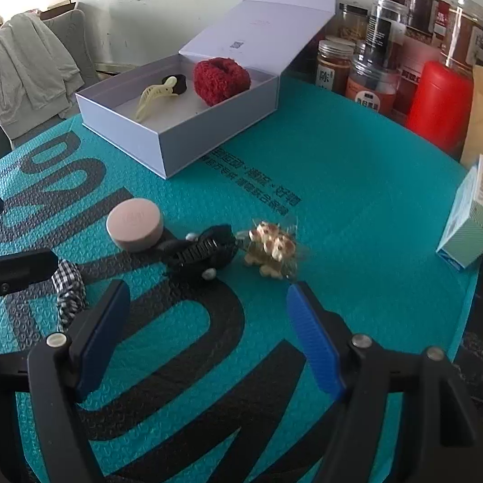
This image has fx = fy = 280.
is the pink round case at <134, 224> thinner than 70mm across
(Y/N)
Y.
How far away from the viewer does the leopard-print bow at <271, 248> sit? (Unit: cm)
Approx. 19.9cm.
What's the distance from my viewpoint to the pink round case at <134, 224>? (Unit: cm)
Approx. 24.1cm.
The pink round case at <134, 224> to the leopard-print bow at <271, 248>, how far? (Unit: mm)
Approx. 121mm.
